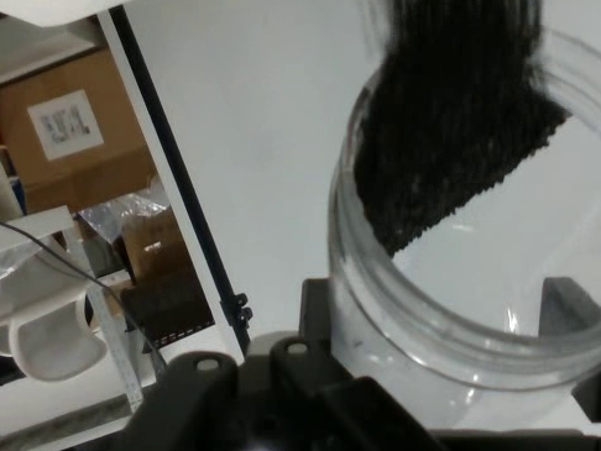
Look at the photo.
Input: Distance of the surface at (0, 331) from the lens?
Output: Approximately 213.6 cm
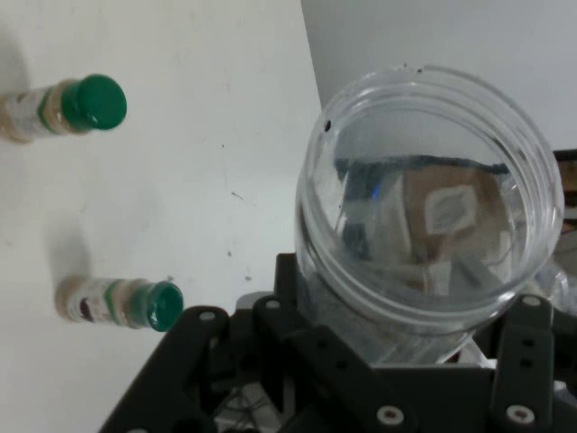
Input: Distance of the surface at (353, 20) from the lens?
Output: Approximately 101.4 cm
